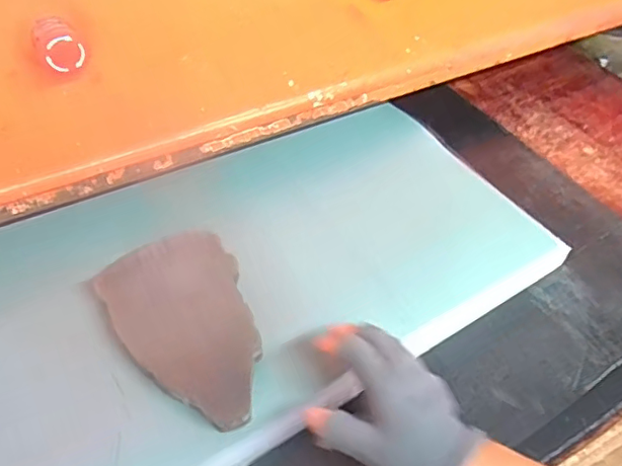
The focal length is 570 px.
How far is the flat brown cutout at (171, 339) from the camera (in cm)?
49.1
